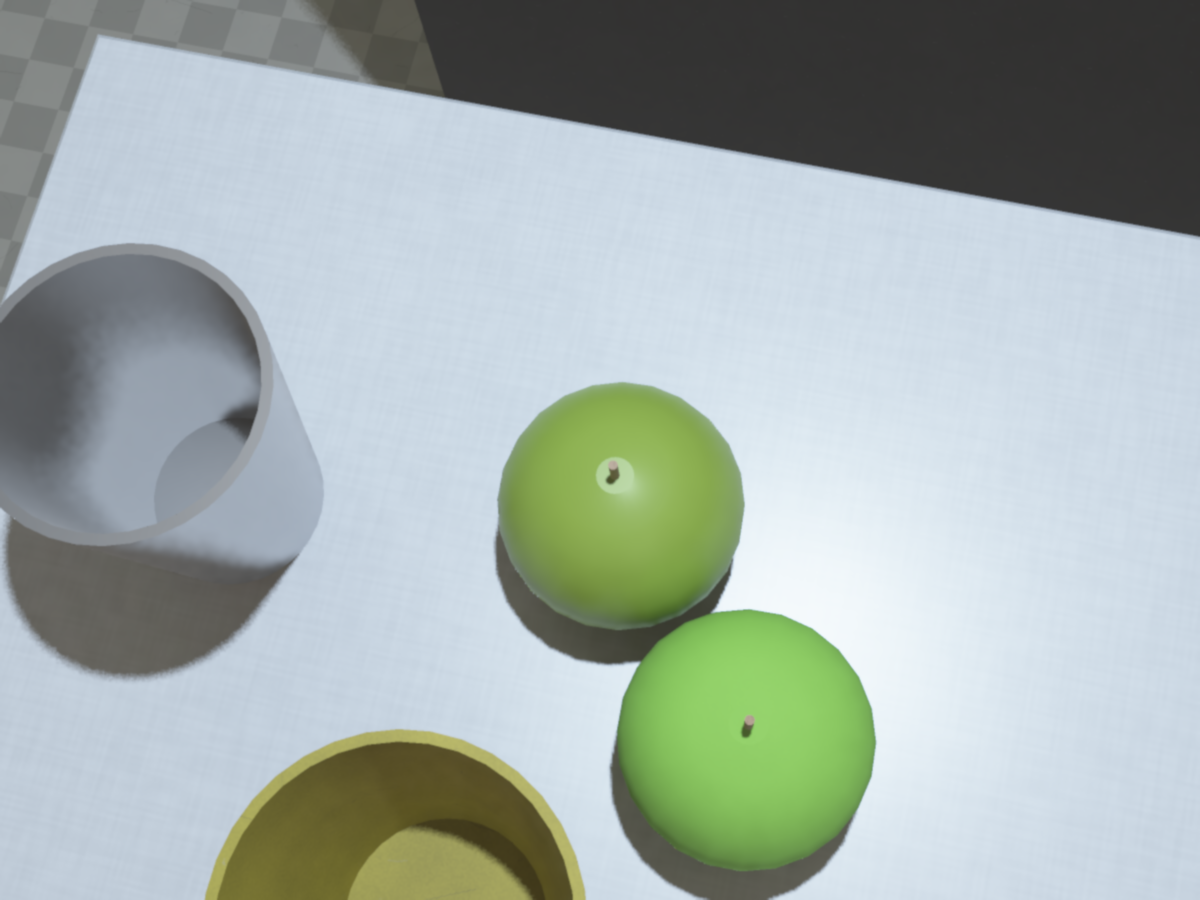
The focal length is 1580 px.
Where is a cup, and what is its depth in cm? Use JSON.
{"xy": [152, 417], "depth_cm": 47.0}
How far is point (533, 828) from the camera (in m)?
0.398
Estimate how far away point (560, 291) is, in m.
0.500
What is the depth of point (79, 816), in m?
0.463
